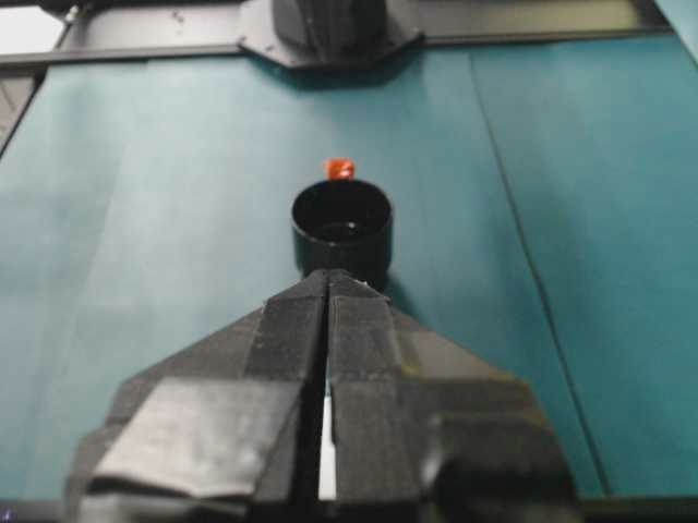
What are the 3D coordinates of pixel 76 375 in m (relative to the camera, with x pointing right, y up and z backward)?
(-0.192, -0.055, -0.454)

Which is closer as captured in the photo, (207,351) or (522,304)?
(207,351)

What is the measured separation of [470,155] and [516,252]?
0.447 ft

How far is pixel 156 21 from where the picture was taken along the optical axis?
85.0cm

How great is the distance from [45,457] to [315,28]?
0.502m

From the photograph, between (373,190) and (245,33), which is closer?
(373,190)

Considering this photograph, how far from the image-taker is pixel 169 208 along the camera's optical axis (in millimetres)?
581

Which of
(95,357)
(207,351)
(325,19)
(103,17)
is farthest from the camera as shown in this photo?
(103,17)

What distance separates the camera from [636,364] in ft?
1.494

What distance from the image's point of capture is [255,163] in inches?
24.66

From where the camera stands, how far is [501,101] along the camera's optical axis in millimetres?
700

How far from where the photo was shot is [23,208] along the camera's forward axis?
0.584 meters

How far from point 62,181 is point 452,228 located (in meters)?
0.351

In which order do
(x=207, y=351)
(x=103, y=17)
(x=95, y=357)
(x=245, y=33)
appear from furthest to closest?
(x=103, y=17)
(x=245, y=33)
(x=95, y=357)
(x=207, y=351)

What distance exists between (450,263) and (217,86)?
36.1 cm

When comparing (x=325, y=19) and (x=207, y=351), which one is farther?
(x=325, y=19)

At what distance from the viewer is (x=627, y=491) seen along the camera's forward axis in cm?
39.0

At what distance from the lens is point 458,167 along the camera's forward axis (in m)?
0.618

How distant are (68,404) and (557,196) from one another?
1.370 feet

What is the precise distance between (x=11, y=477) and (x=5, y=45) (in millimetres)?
621

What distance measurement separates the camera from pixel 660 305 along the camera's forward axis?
0.493 meters

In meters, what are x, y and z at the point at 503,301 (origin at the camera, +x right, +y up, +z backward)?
(0.102, -0.006, -0.498)

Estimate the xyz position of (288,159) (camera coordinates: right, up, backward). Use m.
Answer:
(-0.068, 0.124, -0.630)
